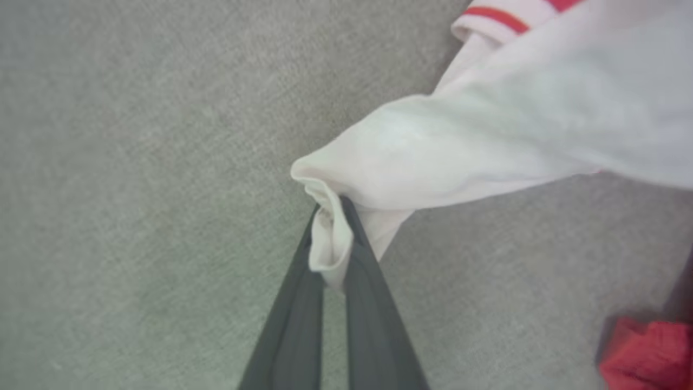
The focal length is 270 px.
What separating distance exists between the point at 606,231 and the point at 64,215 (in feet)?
0.784

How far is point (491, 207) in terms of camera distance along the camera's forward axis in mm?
101

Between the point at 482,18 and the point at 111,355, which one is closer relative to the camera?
the point at 482,18

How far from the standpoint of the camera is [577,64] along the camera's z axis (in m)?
0.087

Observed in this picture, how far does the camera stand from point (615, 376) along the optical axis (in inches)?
3.84

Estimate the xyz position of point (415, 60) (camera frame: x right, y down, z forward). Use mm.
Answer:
(27, -49, 103)

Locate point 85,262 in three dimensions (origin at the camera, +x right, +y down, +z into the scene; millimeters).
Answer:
(-124, 36, 120)

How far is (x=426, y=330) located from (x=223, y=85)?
5.22 inches

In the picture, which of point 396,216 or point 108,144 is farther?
point 108,144

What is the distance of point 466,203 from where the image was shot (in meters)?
0.102

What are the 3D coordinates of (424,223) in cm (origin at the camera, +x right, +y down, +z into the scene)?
(3.1, 1.5, 10.4)

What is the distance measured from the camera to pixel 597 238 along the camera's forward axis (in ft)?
0.324

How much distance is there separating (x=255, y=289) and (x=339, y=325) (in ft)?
0.125

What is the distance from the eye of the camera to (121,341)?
11.8cm

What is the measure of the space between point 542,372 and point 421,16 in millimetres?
153

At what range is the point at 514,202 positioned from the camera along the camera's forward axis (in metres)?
0.101

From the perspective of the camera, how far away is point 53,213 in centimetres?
12.2

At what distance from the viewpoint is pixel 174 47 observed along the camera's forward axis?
11.6 cm

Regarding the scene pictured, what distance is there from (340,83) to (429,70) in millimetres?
35

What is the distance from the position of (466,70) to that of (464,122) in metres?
0.019
